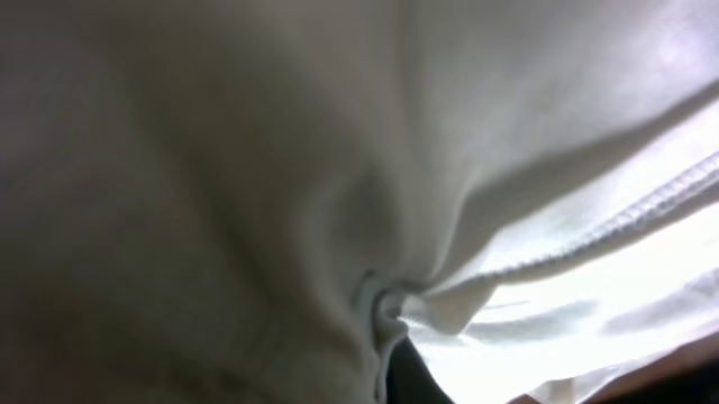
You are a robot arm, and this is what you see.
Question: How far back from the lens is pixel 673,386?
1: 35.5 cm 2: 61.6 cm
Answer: 1

